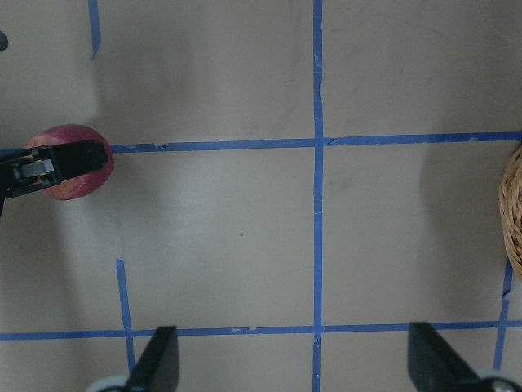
Prompt: Determine the axial distance between the fingertips and the red apple. Answer in inches. Leave out the unit.
Response: 8.2

Prompt: Gripper-frame vertical error to the red apple, in inches?
Response: 1.8 up

Prompt: Where is the red apple left-right relative to the gripper fingers, and how far, in inches?
Response: 7.7 left

